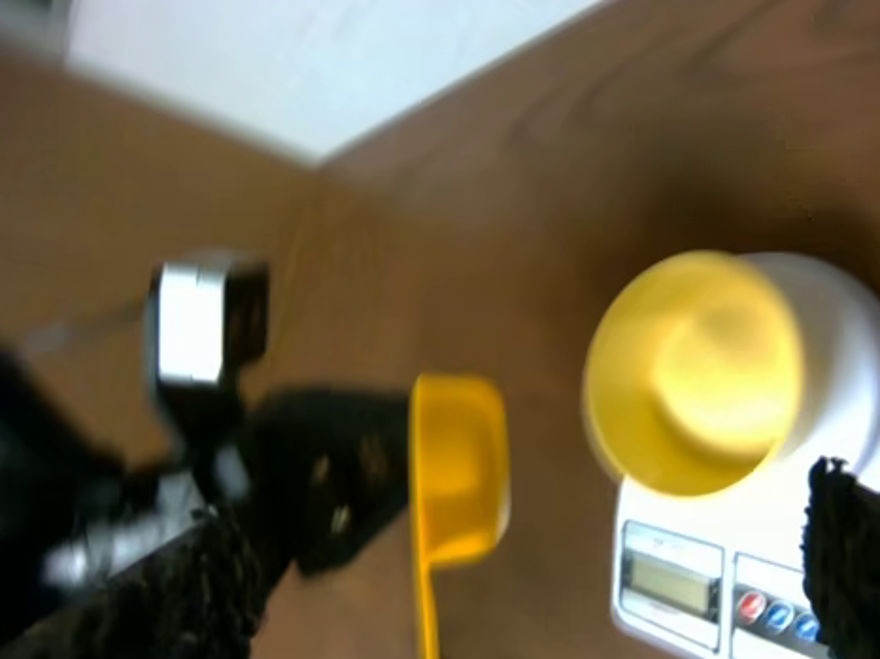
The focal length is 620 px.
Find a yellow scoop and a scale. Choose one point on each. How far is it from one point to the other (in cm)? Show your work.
Yellow scoop: pixel (459, 423), depth ≈ 19.9 cm
Scale: pixel (710, 601), depth ≈ 32.4 cm
Offset in the image plane ≈ 16.9 cm
Depth offset = 32.4 − 19.9 = 12.5 cm
Straight-line distance = √(offset in the image plane² + depth offset²) = √(16.9² + 12.5²) = 21.0 cm
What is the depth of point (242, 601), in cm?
8.6
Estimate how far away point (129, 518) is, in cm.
23.2
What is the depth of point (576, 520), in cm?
42.8
